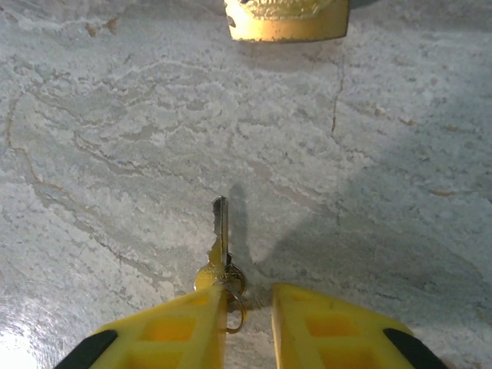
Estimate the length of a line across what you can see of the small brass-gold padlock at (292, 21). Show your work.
Actual size: about 2.9 cm
Edge pixels: (227, 21), (348, 21)
Size in pixels = 348 - 227 = 121 px
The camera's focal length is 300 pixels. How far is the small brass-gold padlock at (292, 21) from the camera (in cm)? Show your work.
Distance = focal length * actual size / size in pixels = 300 * 2.9 / 121 = 7.2 cm
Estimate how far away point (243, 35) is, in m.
0.08
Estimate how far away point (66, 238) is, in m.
0.11
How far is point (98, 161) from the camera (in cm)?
10.1
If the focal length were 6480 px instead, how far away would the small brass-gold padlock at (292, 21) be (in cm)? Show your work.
Distance = focal length * actual size / size in pixels = 6480 * 2.9 / 121 = 155.3 cm
